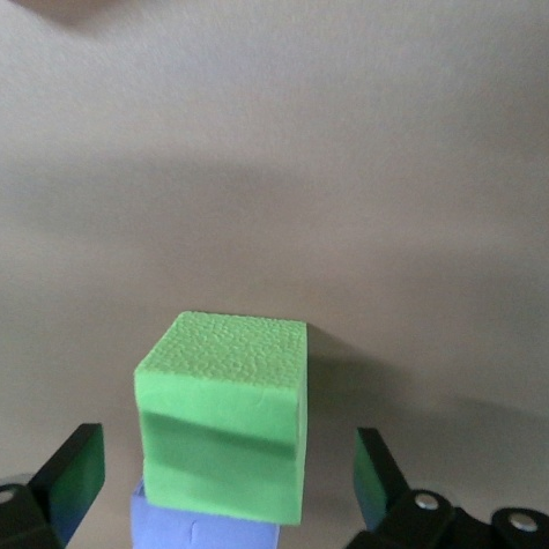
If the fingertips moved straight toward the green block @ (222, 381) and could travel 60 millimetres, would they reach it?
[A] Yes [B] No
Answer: [A] Yes
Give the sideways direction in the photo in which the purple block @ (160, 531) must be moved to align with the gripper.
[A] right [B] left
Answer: [A] right
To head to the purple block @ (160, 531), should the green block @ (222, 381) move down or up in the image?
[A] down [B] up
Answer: [A] down
